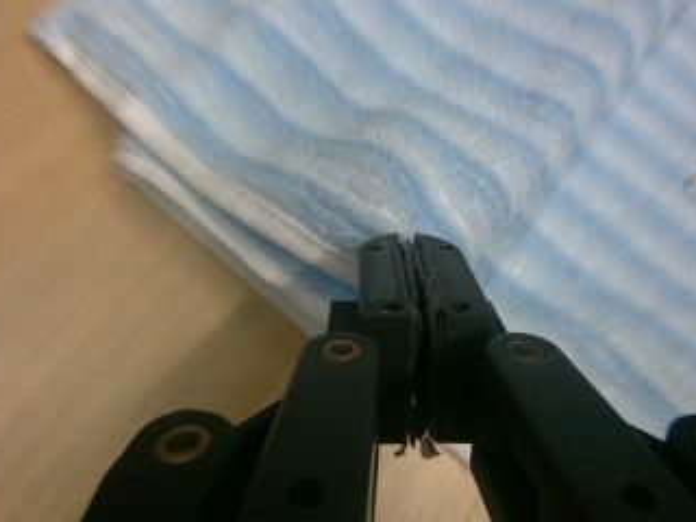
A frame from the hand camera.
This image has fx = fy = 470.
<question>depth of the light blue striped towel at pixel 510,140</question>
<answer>149 millimeters</answer>
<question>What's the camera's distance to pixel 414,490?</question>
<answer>128 millimeters</answer>
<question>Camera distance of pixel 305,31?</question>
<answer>155 millimeters</answer>
